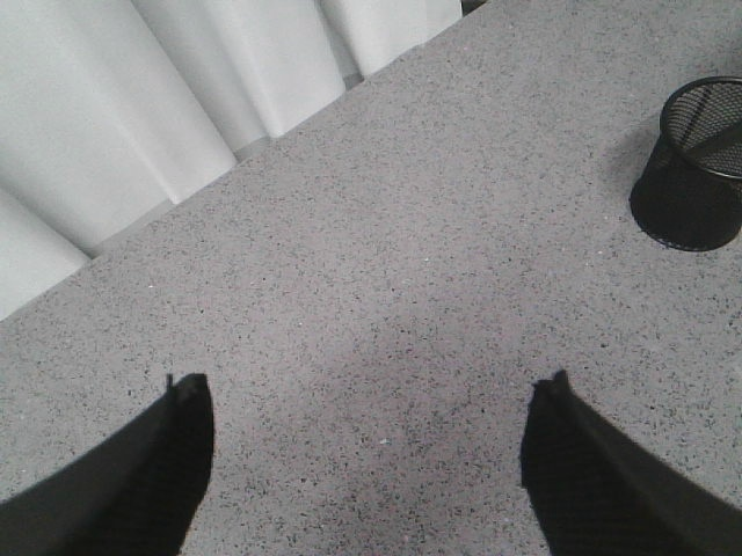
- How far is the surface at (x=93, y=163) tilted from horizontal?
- roughly 90°
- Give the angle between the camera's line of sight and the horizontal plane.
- roughly 62°
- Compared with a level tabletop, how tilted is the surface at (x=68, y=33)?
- roughly 87°
